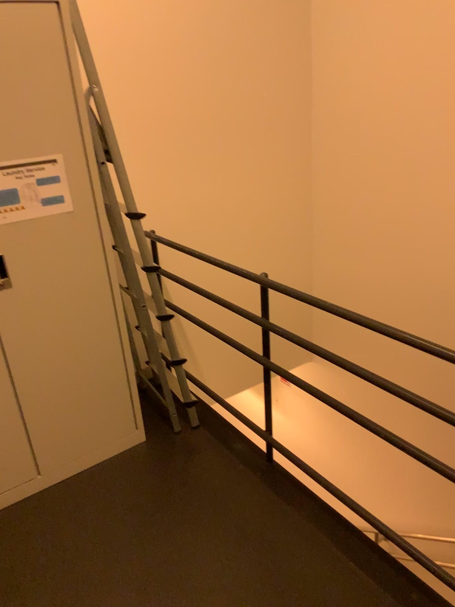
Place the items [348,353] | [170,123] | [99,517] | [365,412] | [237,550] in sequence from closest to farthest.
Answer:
1. [237,550]
2. [99,517]
3. [170,123]
4. [365,412]
5. [348,353]

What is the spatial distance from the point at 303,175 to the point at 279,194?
226 millimetres

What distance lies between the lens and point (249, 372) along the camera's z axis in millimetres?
3578

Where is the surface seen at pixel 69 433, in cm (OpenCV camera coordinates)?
(-69, 60, 221)

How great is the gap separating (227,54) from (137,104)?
23.7 inches

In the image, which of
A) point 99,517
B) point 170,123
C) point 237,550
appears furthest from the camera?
point 170,123

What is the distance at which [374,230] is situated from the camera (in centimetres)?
296

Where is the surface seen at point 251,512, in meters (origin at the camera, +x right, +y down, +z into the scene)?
(0.10, 0.85, 1.99)

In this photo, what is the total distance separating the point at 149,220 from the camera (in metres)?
2.73

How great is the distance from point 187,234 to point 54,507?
1.56m

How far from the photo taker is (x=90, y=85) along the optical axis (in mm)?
1876

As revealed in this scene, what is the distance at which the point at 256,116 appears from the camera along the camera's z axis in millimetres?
2928

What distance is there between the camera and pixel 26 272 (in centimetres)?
191

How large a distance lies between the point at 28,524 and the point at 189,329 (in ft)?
4.63

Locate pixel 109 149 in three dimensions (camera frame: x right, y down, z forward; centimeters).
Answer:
(-46, -58, 197)

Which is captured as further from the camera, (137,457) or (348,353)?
(348,353)

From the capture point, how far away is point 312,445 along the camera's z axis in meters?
3.99

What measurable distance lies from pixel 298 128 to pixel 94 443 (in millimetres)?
2189

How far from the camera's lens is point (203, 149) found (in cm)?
280

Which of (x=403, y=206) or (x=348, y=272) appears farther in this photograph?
(x=348, y=272)

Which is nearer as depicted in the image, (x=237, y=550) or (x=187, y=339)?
(x=237, y=550)

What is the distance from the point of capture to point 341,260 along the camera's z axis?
3.25 m

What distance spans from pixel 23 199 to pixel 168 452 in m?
1.29
